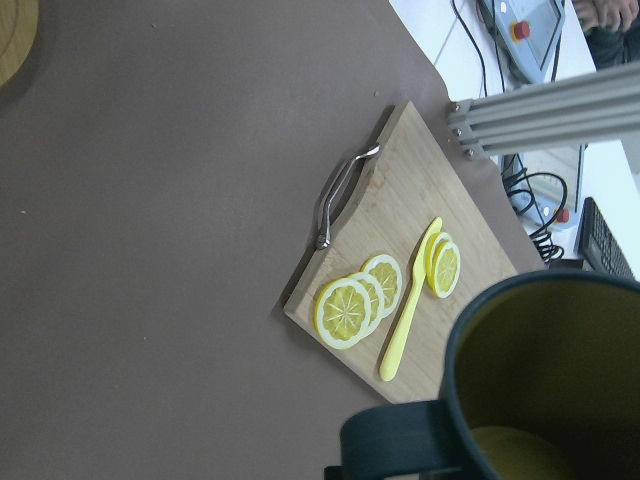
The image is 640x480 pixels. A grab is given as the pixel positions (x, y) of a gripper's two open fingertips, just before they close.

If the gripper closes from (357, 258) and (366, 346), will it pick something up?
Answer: Yes

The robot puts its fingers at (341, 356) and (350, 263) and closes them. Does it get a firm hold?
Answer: Yes

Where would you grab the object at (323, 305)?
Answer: [[341, 263], [354, 354]]

